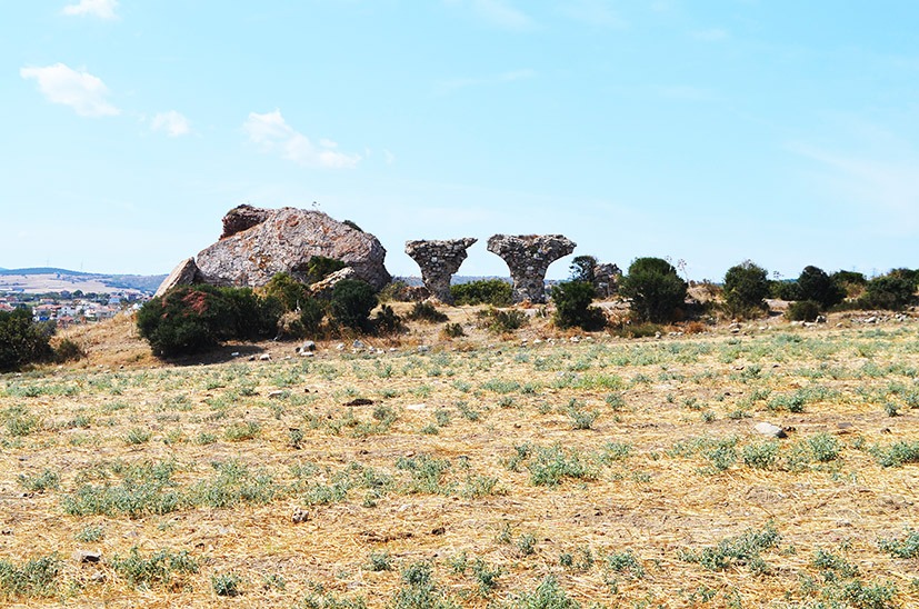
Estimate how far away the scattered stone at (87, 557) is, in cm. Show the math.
Edges: (73, 555), (101, 557)
Actual span: about 24.0 cm
Apparent span = sqrt((101 - 73)^2 + (557 - 555)^2) = 28 px
Focal length: about 730 px
Depth = focal length * actual span / apparent span = 730 * 24.0 / 28 = 625.7 cm
